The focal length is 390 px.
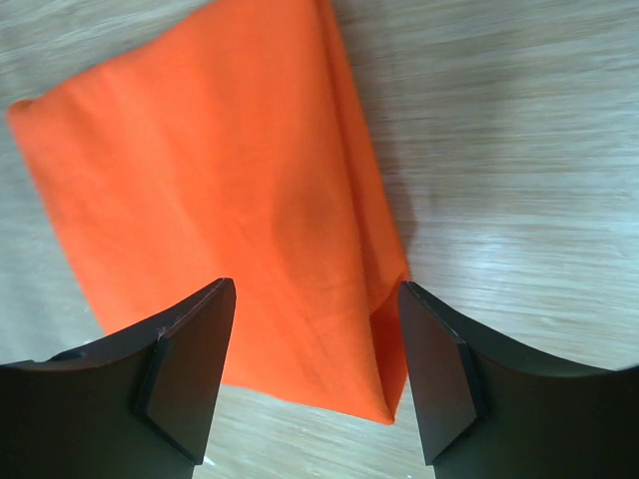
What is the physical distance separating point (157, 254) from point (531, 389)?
215 mm

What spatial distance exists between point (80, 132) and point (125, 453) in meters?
0.207

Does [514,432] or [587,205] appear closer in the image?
[514,432]

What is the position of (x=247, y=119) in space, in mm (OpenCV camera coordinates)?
(-31, -51, 165)

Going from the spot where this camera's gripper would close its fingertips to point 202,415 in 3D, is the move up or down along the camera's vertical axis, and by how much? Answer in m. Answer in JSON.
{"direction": "down", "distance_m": 0.031}

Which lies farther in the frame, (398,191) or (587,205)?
(398,191)

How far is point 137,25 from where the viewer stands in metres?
0.203

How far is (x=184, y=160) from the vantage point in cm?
19.1

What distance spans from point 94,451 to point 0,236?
1.408 ft

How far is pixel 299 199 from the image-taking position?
0.164 metres

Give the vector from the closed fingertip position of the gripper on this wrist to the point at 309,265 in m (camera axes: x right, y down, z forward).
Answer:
(-0.002, -0.006, 0.022)

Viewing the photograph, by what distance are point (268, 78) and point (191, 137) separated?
0.053m

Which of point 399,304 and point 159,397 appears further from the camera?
point 399,304

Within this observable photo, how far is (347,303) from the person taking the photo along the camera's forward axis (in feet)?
0.542

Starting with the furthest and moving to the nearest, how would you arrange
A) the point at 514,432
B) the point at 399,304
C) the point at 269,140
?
the point at 269,140
the point at 399,304
the point at 514,432

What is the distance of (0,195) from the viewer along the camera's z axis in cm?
34.7

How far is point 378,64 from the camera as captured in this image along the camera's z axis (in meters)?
0.159

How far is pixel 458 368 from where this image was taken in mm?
82

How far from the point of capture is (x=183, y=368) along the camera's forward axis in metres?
0.094

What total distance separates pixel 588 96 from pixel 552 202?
40 millimetres

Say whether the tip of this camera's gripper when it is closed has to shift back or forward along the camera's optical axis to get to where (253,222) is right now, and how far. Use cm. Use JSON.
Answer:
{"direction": "forward", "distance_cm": 3.4}

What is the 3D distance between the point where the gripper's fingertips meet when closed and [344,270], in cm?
1.9

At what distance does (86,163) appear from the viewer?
22.7 cm

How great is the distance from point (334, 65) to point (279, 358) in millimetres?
139

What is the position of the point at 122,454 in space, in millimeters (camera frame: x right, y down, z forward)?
(-36, 39, 71)

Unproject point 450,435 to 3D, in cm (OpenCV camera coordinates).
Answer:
(2.9, 4.4, 8.7)

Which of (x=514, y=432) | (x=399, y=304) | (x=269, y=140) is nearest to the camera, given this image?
(x=514, y=432)
